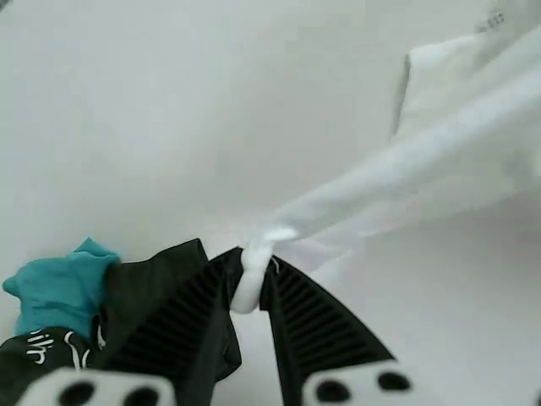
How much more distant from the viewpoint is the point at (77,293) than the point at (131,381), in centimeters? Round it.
25 cm
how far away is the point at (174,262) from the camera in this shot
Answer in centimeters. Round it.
32 cm
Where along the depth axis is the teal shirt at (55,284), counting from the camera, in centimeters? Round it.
32 cm
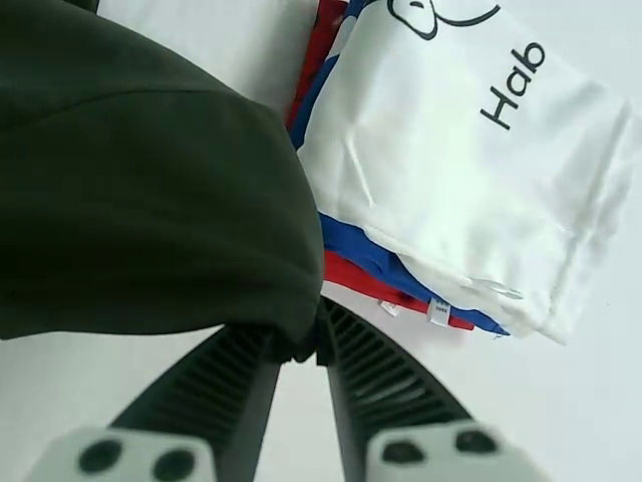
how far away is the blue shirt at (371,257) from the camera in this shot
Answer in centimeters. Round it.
21 cm
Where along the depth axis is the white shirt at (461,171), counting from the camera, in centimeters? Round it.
21 cm
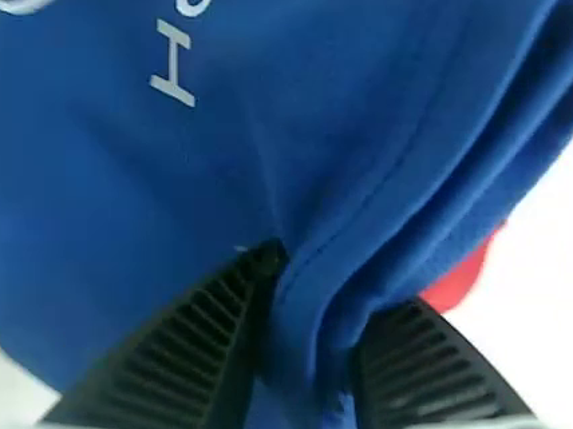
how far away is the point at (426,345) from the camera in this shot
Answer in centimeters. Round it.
10 cm
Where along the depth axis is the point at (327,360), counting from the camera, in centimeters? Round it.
11 cm
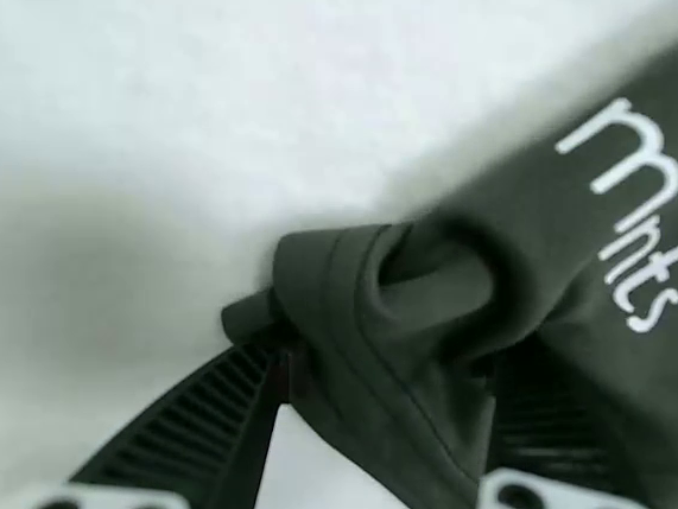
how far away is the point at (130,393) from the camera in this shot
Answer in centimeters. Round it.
13 cm
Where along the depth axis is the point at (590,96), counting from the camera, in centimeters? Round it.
10 cm
